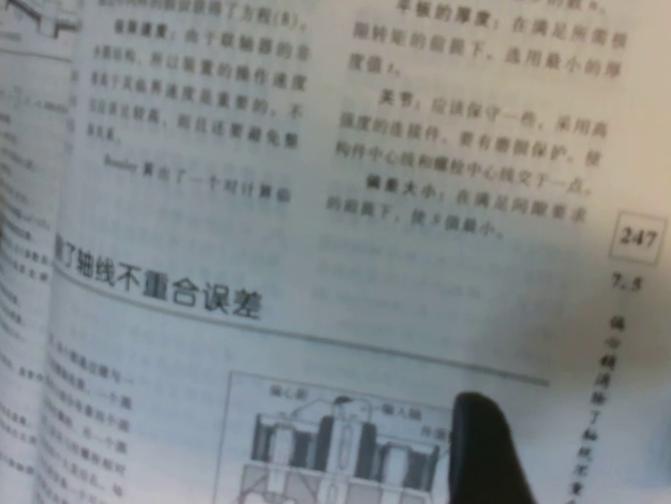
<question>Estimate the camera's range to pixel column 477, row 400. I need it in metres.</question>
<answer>0.111</answer>
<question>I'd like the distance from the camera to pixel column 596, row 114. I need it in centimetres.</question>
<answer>12.0</answer>
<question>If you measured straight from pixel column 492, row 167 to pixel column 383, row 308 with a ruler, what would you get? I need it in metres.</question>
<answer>0.035</answer>
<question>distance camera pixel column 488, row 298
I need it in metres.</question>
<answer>0.127</answer>
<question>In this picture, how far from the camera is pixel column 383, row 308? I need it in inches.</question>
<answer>5.1</answer>
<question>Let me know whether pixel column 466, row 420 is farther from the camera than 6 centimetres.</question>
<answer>Yes.</answer>
